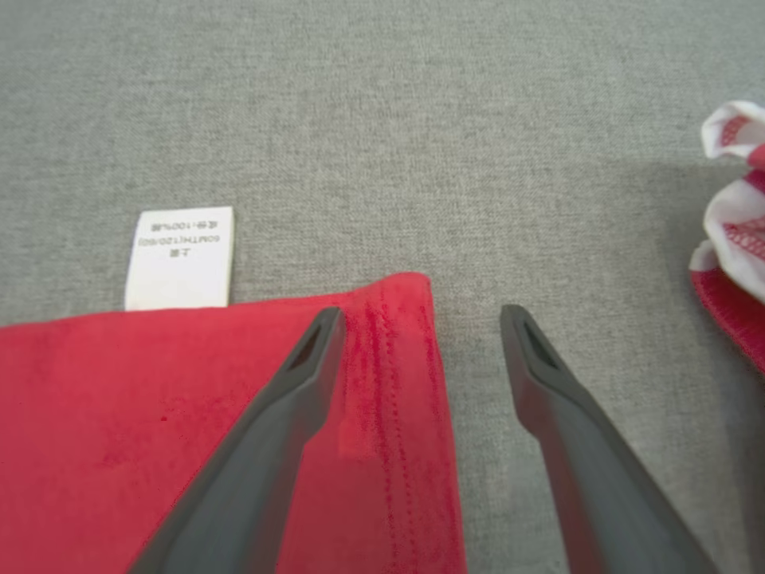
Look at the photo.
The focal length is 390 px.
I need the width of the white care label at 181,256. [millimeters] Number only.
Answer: 29
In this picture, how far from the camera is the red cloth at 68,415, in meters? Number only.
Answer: 0.096
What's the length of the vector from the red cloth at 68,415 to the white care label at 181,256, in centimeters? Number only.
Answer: 4.9
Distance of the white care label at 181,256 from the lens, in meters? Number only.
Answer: 0.113
